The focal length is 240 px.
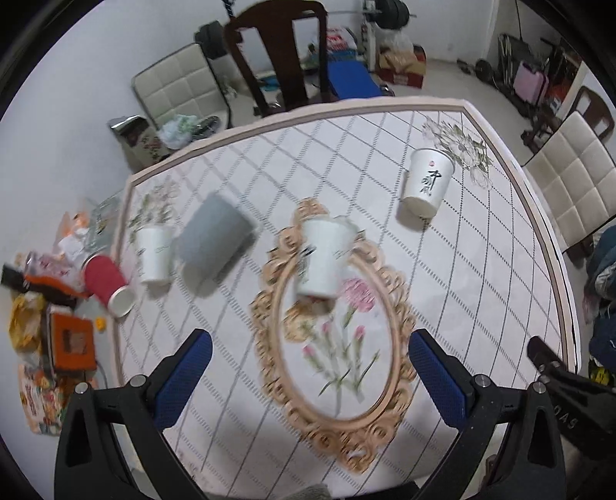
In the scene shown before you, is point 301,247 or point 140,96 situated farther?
point 140,96

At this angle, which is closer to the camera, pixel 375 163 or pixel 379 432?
pixel 379 432

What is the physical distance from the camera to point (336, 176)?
0.371 meters

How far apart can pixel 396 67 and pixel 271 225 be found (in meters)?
1.908

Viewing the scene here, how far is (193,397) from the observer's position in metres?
0.291

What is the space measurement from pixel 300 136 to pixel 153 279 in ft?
1.202

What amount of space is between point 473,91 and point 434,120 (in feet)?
7.028

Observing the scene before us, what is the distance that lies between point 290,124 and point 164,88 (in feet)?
3.111

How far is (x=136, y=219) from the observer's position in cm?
41.6

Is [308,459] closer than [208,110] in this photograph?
Yes

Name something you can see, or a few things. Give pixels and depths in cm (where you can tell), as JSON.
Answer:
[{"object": "grey cup", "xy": [216, 237], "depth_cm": 28.8}, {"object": "red cup", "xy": [106, 285]}]

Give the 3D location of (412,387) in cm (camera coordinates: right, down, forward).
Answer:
(13.6, 16.7, 26.0)

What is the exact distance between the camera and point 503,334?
0.256 metres

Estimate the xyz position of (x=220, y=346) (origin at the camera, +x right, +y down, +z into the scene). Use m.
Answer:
(-0.132, 0.125, 0.312)

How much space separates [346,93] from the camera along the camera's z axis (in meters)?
1.164

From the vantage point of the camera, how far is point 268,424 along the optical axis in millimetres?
268

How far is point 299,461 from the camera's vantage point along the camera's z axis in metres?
0.244

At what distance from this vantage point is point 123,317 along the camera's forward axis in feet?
1.148
